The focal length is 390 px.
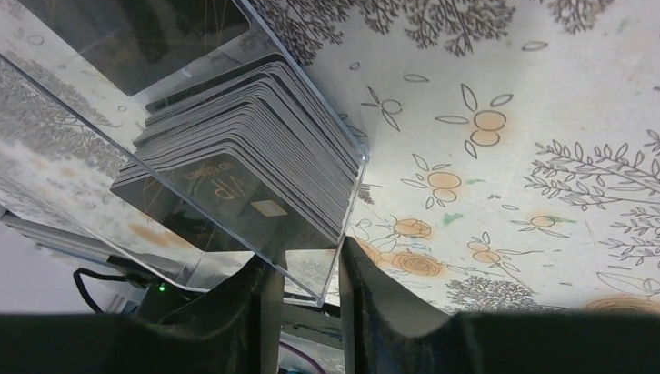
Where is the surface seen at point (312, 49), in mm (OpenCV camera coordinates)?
(-6, -44, 127)

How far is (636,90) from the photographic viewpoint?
0.344 ft

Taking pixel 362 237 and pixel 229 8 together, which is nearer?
pixel 229 8

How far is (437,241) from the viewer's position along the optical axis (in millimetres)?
199

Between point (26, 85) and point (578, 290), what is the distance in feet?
0.996

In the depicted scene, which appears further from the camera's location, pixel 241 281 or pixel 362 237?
pixel 362 237

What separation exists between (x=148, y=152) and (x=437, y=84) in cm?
9.9

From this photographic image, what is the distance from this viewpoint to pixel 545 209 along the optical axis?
0.154 meters

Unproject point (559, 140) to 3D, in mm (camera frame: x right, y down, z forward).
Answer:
(72, -14, 126)

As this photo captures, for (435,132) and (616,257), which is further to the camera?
(616,257)

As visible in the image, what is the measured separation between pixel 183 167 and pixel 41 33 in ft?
0.354

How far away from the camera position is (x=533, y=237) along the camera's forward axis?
170mm

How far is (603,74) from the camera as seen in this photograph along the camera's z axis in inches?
4.10

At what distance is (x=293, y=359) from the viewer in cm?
63.4

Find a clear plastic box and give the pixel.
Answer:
(61, 90)

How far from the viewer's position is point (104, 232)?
402 mm

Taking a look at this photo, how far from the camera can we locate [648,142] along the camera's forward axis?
0.116 metres

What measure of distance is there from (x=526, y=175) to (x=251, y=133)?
9.7 cm
